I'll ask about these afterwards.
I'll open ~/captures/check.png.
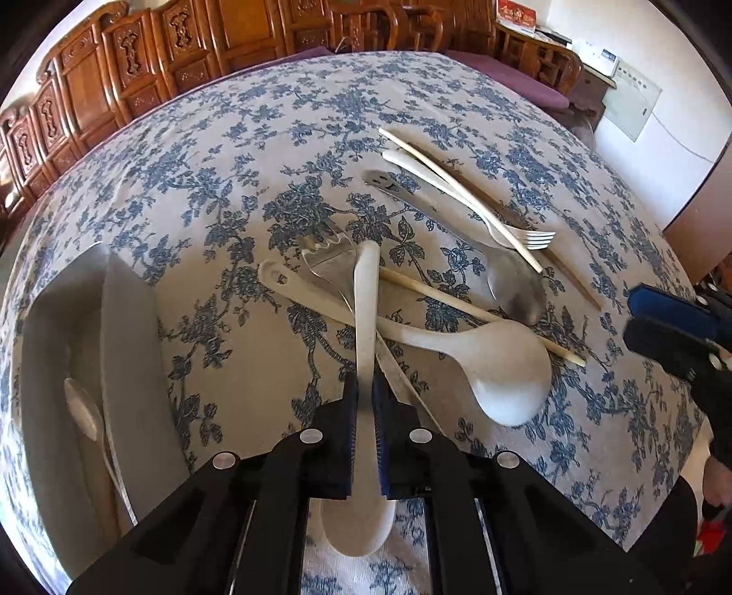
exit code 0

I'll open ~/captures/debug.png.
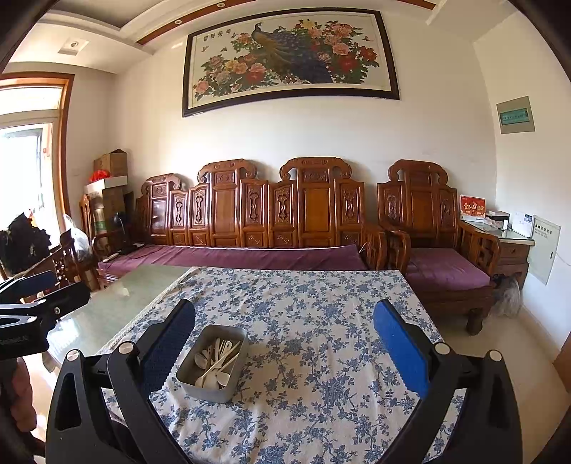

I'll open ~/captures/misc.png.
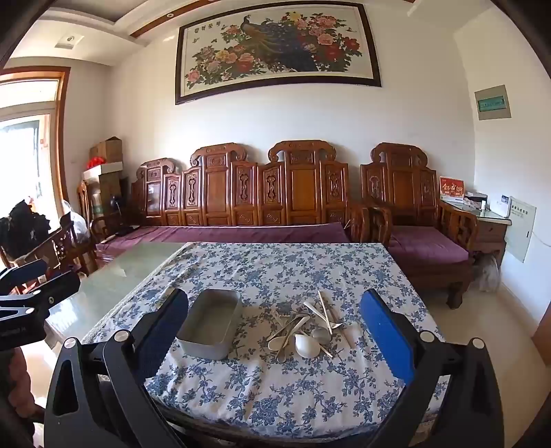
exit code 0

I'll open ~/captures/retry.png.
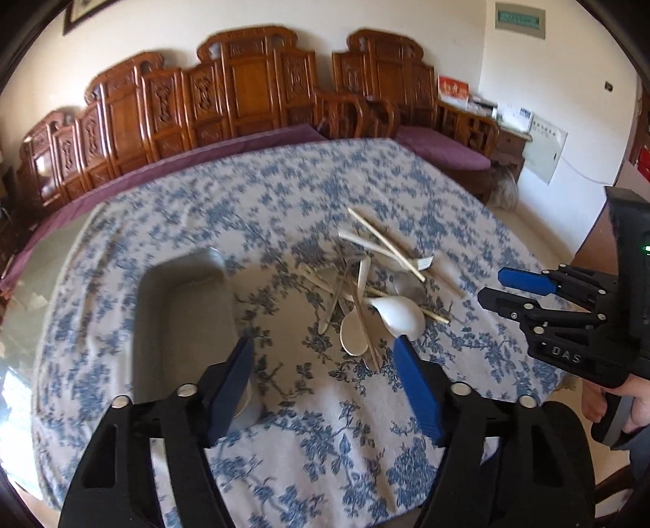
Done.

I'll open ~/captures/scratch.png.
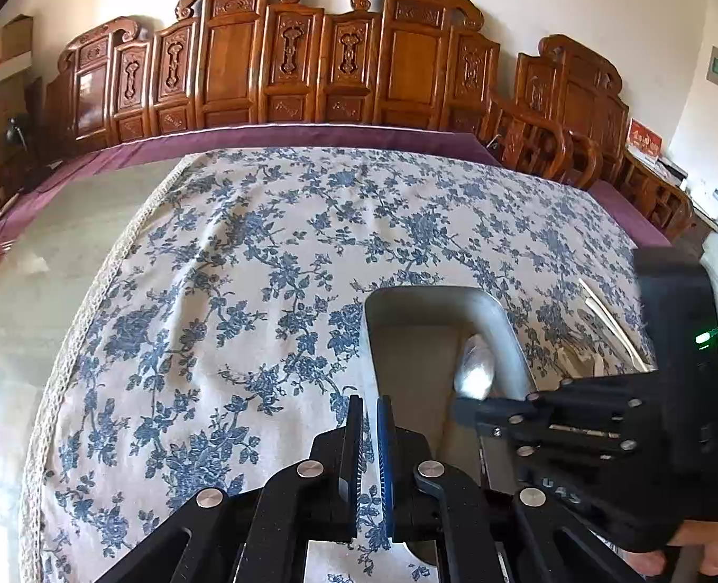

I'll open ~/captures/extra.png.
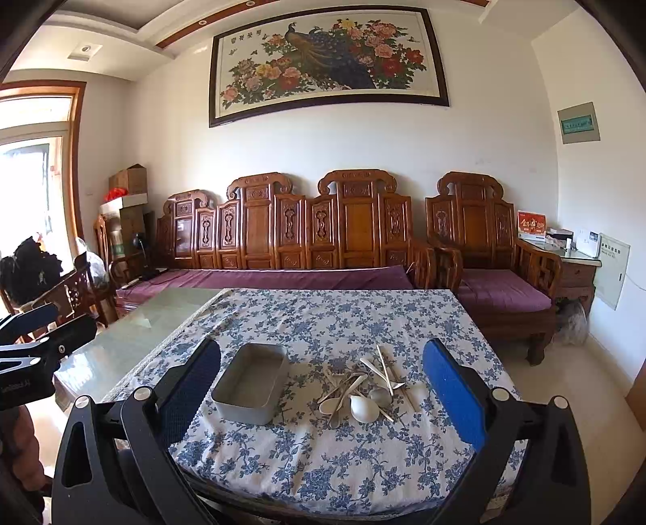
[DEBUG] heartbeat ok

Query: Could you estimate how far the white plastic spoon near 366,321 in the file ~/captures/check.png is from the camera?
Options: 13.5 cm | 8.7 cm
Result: 13.5 cm
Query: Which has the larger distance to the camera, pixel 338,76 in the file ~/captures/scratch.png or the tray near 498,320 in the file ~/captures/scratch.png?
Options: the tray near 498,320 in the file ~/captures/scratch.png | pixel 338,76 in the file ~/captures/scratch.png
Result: pixel 338,76 in the file ~/captures/scratch.png
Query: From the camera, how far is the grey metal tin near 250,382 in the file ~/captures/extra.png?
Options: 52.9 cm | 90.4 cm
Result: 52.9 cm
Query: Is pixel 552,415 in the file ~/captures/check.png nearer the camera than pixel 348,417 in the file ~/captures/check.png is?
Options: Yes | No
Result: No
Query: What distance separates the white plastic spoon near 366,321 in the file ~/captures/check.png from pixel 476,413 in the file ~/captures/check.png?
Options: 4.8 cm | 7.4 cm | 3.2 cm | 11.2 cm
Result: 7.4 cm
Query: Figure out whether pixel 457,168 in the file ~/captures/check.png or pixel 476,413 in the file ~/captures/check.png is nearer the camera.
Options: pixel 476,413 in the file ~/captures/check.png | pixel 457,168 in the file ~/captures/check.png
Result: pixel 476,413 in the file ~/captures/check.png
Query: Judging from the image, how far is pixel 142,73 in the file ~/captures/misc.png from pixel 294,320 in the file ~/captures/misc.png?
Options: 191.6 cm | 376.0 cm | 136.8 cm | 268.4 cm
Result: 268.4 cm
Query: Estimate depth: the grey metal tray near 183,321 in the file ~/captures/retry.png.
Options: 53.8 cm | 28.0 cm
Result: 28.0 cm
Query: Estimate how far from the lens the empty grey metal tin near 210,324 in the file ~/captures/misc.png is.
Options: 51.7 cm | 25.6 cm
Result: 51.7 cm
